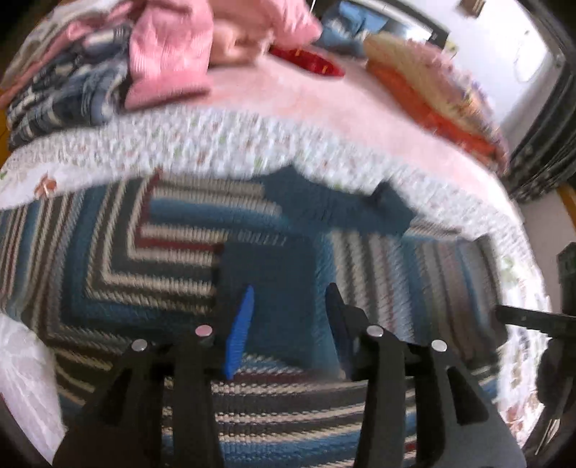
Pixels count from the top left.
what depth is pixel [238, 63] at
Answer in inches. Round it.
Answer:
16 in.
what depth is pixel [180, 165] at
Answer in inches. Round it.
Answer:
9 in.
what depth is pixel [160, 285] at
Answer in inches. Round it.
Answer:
6 in.
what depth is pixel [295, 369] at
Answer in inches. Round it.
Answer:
5 in.
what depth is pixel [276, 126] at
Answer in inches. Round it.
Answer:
12 in.
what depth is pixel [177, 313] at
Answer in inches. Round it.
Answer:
5 in.
